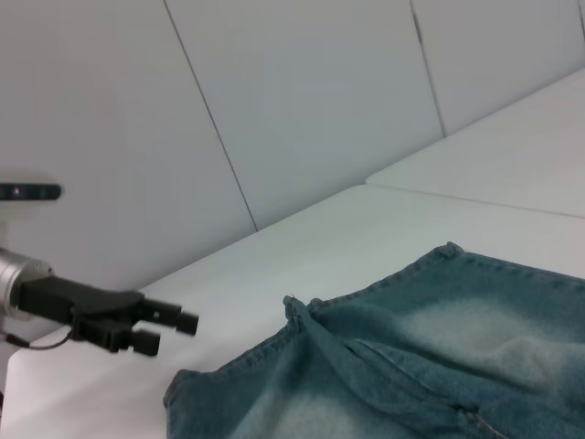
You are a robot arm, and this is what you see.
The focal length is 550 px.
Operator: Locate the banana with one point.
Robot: No banana visible
